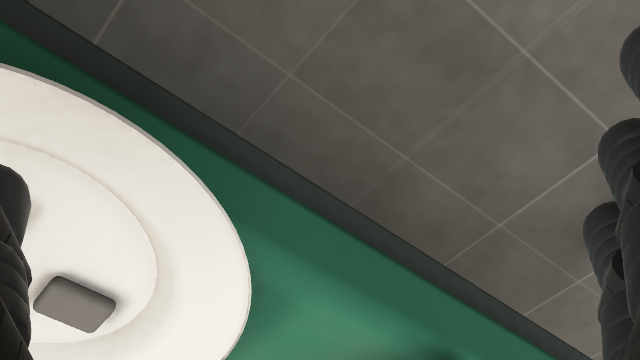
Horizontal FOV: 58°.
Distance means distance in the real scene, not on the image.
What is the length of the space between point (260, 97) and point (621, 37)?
652mm

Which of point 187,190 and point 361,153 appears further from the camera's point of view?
point 361,153

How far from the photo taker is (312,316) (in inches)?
10.23

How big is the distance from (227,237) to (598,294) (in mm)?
1475

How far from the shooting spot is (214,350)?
0.25m

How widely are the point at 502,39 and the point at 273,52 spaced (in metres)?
0.40

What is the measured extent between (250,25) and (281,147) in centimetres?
26.2

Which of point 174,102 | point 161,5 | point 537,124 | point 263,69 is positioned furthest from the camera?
point 537,124

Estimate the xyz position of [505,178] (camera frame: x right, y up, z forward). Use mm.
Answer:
(389, 3, 1217)

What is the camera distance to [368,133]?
114.1 centimetres

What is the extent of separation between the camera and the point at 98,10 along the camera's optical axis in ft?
3.21

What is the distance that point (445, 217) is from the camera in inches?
50.58

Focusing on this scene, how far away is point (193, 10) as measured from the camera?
0.98 metres

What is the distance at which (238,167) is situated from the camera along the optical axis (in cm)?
26.9

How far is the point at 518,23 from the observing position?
1.00m

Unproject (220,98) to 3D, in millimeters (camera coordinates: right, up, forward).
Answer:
(-186, 153, 1087)

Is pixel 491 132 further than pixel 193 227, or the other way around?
pixel 491 132

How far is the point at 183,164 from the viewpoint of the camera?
0.18 metres

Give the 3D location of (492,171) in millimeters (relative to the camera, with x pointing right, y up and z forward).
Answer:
(358, 18, 1205)

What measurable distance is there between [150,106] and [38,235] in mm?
90

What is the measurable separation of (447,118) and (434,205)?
0.735ft

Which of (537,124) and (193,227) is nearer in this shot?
(193,227)

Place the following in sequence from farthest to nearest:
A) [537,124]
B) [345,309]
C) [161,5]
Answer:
[537,124]
[161,5]
[345,309]
